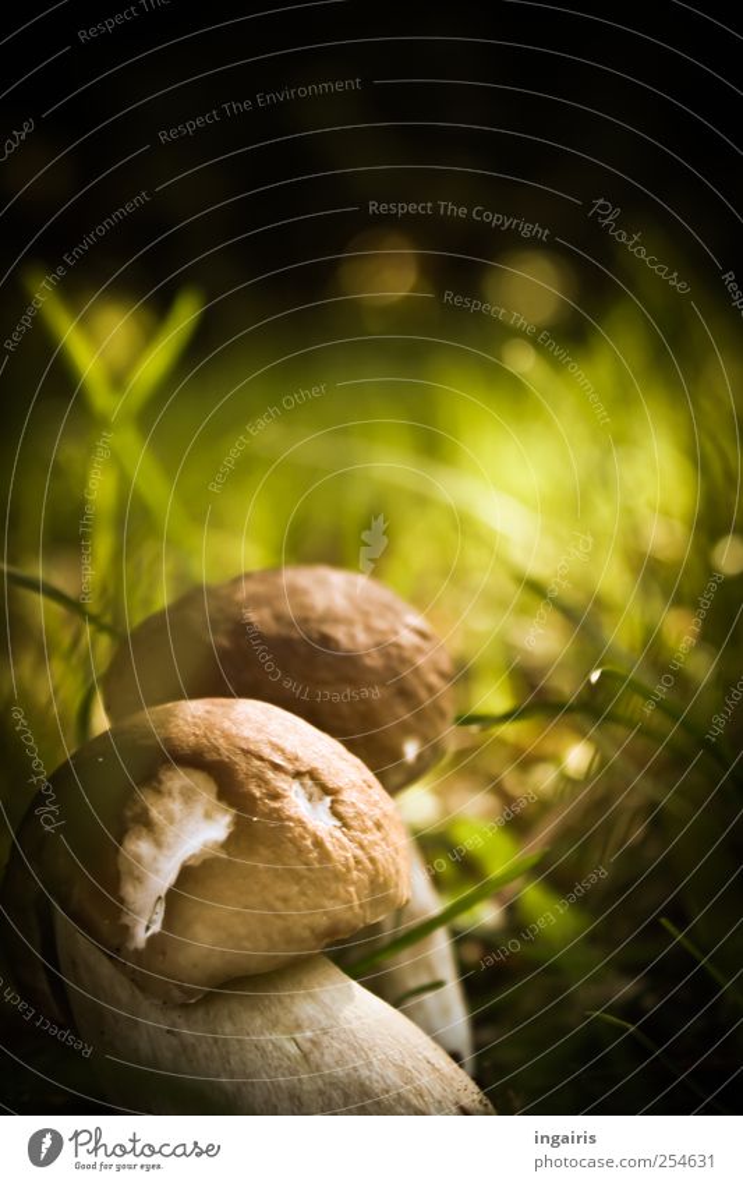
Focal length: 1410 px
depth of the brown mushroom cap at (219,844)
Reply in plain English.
About 260 millimetres from the camera.
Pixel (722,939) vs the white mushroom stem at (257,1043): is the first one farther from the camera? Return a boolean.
true
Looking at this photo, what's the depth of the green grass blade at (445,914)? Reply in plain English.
I'd say 296 millimetres.
